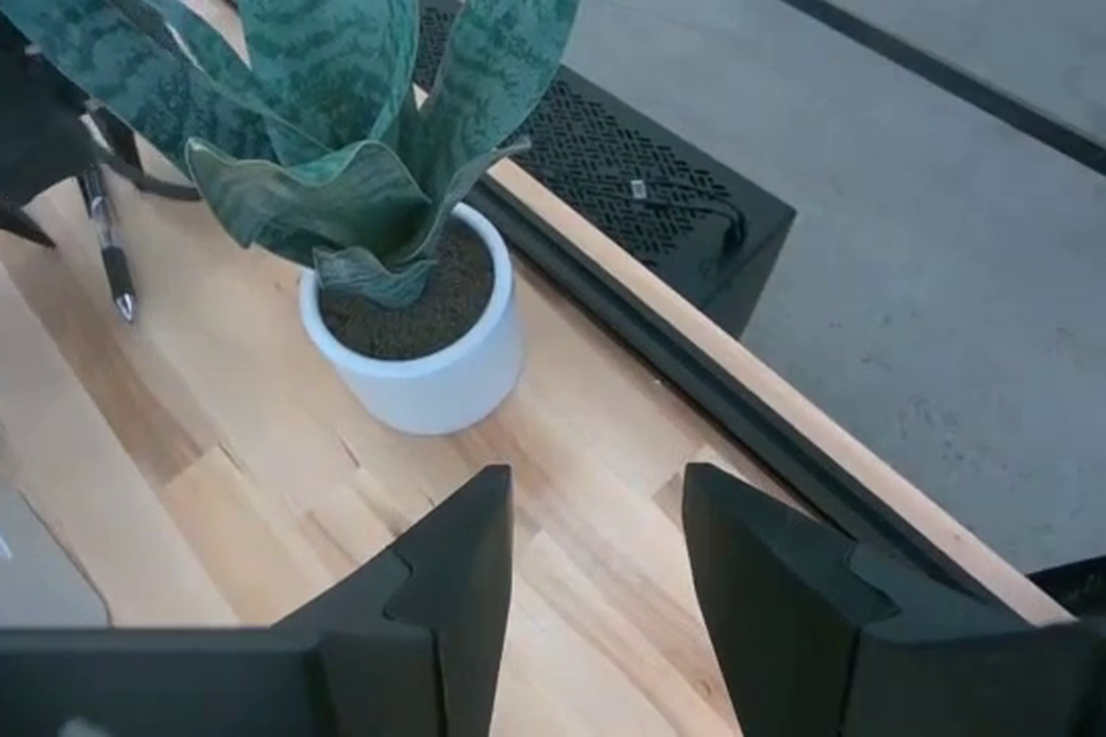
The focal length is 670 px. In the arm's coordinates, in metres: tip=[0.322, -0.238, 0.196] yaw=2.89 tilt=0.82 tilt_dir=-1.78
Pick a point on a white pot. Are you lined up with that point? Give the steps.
White pot: at (414, 330)
Where the gripper would land if lowered straight down: (577, 624)
Gap right in the image ≈ -0.069 m
Gap up in the image ≈ 0.113 m
Image right, in the arm's axes = (cos(yaw), sin(yaw)) = (cos(2.89), sin(2.89)) = (-0.969, 0.249)
Image up, in the arm's axes = (-sin(yaw), cos(yaw)) = (-0.249, -0.969)
Move = gap right × image right + gap up × image up = -0.069 × (-0.969, 0.249) + 0.113 × (-0.249, -0.969) = (0.039, -0.127) m
Target = tip + move = (0.322, -0.238) + (0.039, -0.127) = (0.361, -0.365) m
Distance to move = √(0.039² + (-0.127)²) = 0.133 m
Lined up (within 0.02 m)? 0.133 ≥ 0.02, so no
